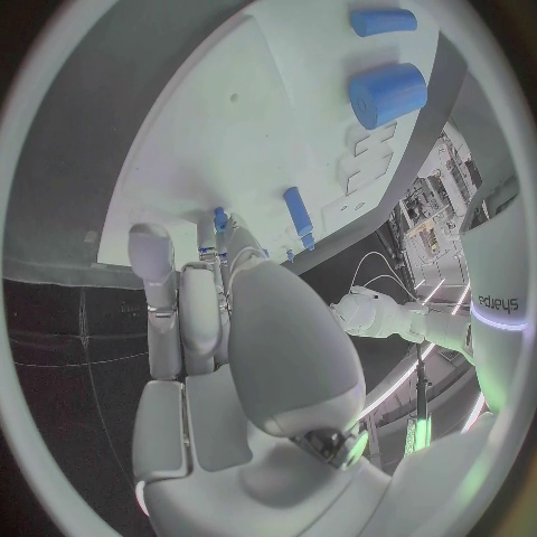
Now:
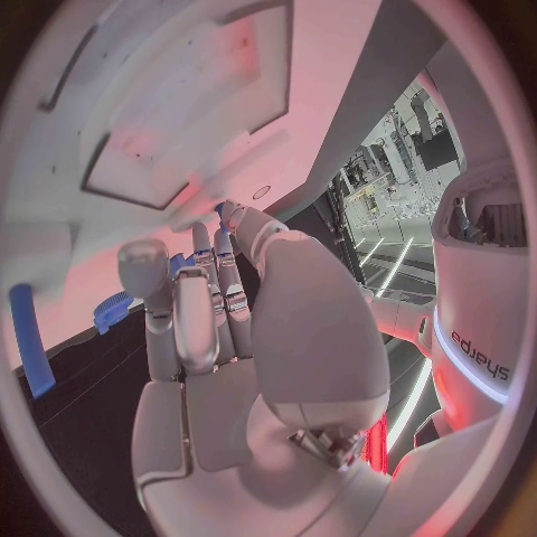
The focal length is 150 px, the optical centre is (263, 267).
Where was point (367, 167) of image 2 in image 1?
[426, 200]
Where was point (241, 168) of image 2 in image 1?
[359, 190]
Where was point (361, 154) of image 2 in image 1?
[420, 187]
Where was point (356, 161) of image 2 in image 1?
[415, 194]
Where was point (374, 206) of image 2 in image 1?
[434, 242]
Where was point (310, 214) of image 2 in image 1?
[374, 239]
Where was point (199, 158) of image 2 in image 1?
[362, 182]
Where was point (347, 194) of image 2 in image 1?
[407, 229]
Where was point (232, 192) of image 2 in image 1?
[351, 202]
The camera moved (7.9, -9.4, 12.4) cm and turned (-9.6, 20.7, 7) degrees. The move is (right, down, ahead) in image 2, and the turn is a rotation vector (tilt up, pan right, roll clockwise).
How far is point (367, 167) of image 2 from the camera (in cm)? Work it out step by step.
Match in image 1: (426, 200)
Lens distortion: too large to triangulate
Depth by eye ≈ 247.7 cm
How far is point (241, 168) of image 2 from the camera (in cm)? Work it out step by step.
Match in image 1: (359, 190)
Lens distortion: too large to triangulate
Depth by eye ≈ 9.8 cm
